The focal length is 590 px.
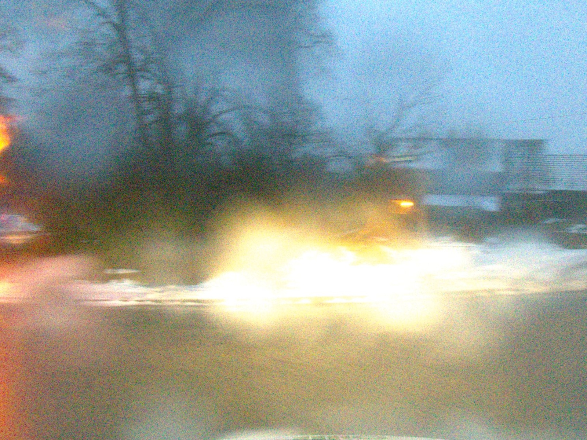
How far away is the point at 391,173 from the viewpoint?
13.3m

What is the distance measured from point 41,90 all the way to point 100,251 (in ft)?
30.1

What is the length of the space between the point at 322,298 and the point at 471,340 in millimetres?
5059

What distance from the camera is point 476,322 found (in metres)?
8.51

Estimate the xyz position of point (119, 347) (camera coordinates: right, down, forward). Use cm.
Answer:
(-233, 162, 801)

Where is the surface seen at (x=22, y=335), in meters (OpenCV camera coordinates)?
(-4.14, 1.68, 9.18)

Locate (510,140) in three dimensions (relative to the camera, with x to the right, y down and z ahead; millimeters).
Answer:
(21413, -7484, 57735)

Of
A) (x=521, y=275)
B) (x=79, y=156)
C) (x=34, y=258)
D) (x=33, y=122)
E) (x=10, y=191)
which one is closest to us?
(x=521, y=275)

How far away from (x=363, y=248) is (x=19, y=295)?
29.6ft

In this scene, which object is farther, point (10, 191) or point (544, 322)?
point (10, 191)

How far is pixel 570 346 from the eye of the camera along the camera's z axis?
669cm

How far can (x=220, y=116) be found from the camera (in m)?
27.9

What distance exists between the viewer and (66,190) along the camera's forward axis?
60.4ft

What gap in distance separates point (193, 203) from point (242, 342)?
932 inches

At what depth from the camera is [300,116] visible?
29.3 metres

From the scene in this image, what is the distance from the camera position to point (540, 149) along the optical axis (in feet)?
184

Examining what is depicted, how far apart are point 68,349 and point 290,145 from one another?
18.4 m

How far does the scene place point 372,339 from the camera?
7677 millimetres

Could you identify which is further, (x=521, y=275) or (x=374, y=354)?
(x=521, y=275)

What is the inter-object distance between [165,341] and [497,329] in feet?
15.0

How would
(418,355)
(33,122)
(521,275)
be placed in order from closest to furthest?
(418,355)
(521,275)
(33,122)

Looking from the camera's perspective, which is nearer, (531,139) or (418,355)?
(418,355)

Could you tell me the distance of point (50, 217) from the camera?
19.0m
